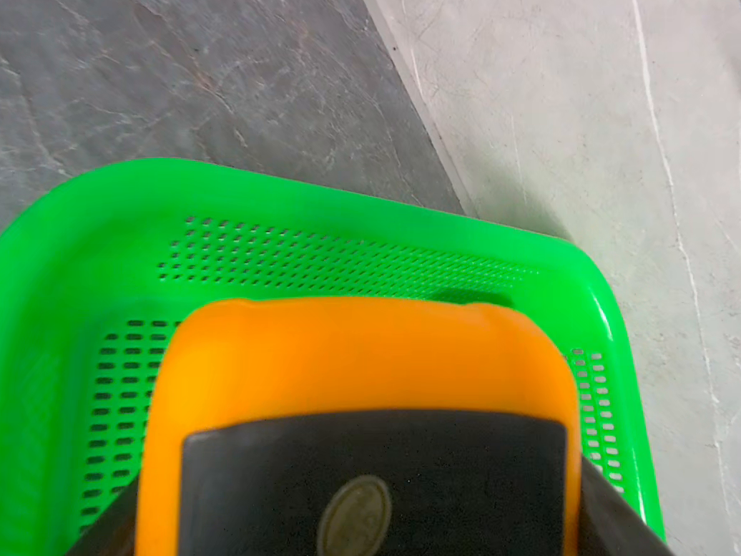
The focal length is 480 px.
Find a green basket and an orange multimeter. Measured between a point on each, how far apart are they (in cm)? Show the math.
Green basket: at (151, 238), depth ≈ 20.7 cm
Orange multimeter: at (357, 515), depth ≈ 6.2 cm
Offset in the image plane ≈ 9.4 cm
Depth offset = 20.7 - 6.2 = 14.5 cm
Total distance = sqrt(offset in the image plane^2 + depth offset^2) = sqrt(9.4^2 + 14.5^2) = 17.3 cm
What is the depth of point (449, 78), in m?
0.43
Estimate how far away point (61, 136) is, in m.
0.26
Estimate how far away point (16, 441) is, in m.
0.17
